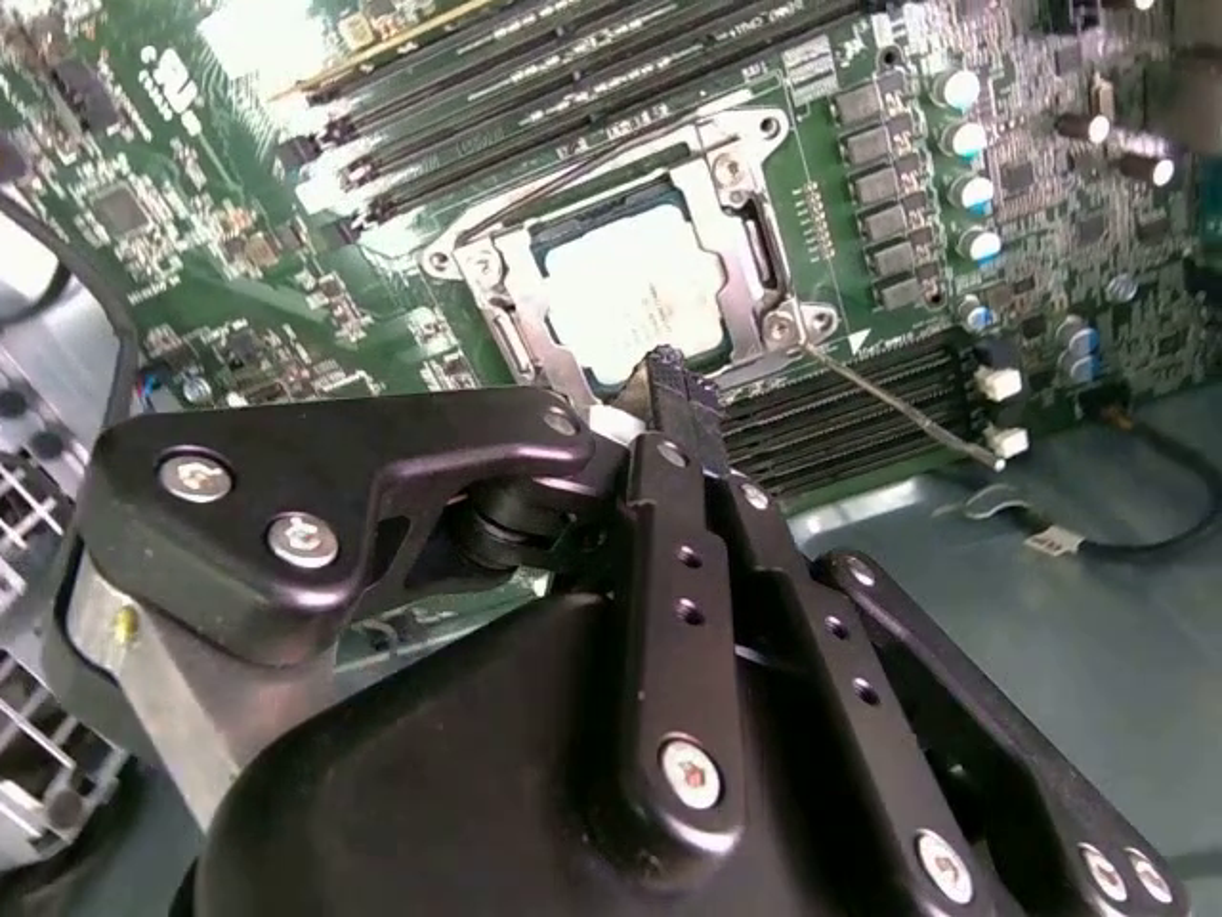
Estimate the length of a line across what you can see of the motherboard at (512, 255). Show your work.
Physical span ≈ 30.5 cm
Endpoints: (94, 255), (1190, 255)
Apparent span = 1190 - 94 = 1096 px
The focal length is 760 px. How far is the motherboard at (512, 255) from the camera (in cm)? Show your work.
Depth = focal length · physical span / apparent span = 760 · 30.5 / 1096 = 21.1 cm
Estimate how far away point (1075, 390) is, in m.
0.229
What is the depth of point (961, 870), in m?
0.065
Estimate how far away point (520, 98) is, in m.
0.186
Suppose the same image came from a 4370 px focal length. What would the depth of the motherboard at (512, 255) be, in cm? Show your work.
Depth = focal length · physical span / apparent span = 4370 · 30.5 / 1096 = 121.6 cm
